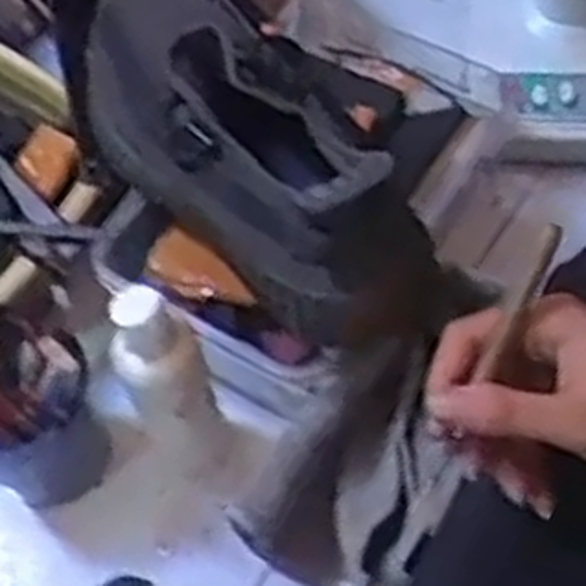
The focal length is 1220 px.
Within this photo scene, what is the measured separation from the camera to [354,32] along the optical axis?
819 mm

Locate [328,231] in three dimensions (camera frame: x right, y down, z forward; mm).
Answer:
(18, -31, 615)

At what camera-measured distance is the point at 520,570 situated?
1.813 ft

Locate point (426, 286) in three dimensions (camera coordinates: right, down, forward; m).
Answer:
(0.074, -0.004, 0.682)

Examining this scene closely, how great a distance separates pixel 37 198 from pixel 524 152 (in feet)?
1.073

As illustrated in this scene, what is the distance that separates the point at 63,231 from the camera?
2.435 feet

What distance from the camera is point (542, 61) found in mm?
835

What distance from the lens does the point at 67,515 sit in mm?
762

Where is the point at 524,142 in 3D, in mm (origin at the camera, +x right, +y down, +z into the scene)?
(157, -102, 823)

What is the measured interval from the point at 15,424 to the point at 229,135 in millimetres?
204

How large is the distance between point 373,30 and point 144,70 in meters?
0.161

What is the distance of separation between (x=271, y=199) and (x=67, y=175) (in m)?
0.186

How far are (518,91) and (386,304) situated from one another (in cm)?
24.7

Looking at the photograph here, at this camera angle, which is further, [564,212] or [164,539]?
[564,212]

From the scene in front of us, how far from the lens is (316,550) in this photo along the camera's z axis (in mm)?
745

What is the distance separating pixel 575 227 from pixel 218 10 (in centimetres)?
28.1

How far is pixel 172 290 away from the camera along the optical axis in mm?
747

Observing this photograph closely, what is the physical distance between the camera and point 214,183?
2.235 ft

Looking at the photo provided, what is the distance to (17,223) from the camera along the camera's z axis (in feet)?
2.447
